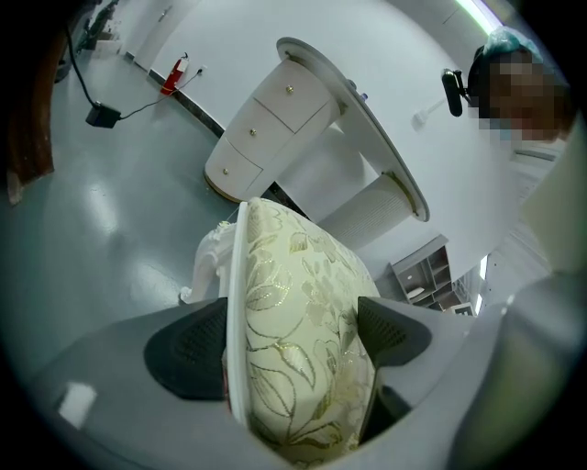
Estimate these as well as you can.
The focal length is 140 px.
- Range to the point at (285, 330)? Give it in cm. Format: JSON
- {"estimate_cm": 7.3}
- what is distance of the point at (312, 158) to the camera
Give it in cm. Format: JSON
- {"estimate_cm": 97.8}
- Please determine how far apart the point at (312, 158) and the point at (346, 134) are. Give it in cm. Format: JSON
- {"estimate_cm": 30.6}
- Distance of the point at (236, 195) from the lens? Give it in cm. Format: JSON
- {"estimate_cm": 69.0}
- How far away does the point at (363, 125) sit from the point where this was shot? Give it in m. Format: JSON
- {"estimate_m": 0.483}
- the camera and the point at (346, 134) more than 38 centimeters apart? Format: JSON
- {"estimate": true}
